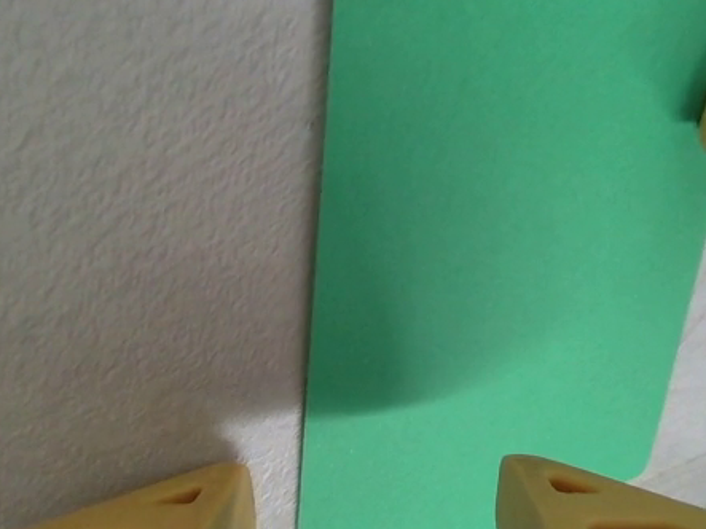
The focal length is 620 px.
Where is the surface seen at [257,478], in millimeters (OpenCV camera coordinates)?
(-15, 34, 98)

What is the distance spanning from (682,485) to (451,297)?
13.3cm

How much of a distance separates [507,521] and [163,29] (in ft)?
0.26

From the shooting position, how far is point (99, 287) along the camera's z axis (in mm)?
74

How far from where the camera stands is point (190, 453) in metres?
0.09

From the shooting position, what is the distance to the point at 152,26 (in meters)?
0.07

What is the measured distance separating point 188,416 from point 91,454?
13mm

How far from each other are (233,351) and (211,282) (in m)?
0.01

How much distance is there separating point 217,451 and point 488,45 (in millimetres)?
71

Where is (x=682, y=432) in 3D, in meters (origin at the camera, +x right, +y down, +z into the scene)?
(0.092, 0.047, 0.171)

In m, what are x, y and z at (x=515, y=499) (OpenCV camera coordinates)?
(0.022, 0.031, 0.083)

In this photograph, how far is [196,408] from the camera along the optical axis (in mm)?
87

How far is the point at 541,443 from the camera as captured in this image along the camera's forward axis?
13.5cm

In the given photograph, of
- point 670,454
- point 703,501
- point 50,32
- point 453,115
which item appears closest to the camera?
point 50,32

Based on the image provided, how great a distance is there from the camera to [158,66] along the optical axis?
2.65 inches

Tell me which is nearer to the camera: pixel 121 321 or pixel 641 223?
pixel 121 321

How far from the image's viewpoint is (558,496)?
76 mm

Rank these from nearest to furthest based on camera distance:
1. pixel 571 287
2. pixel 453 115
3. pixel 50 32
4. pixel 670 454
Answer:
1. pixel 50 32
2. pixel 453 115
3. pixel 571 287
4. pixel 670 454

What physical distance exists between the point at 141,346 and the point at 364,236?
3.4 cm

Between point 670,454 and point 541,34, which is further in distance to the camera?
point 670,454

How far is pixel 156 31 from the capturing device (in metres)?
0.07

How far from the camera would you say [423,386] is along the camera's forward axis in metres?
0.11

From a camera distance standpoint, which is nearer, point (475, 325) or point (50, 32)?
point (50, 32)
